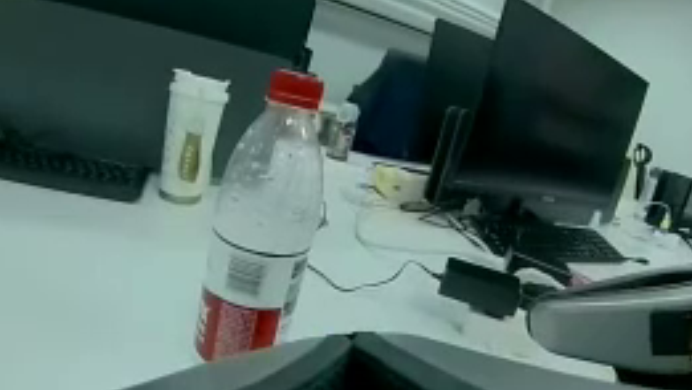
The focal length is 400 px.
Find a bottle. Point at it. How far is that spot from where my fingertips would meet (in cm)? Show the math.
Where the fingertips would meet: at (366, 326), depth: about 11.0 cm
Bottle: at (261, 224), depth: about 22.1 cm
Forward = object depth - fingertip depth = 22.1 - 11.0 = 11.1 cm
Right of the fingertips: about -5.2 cm
Down from the fingertips: about -0.7 cm
Distance = sqrt(forward^2 + right^2 + down^2) = sqrt(11.1^2 + (-5.2)^2 + (-0.7)^2) = 12.3 cm
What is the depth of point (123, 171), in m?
0.588
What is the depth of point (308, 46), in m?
3.698
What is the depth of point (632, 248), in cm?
97.0
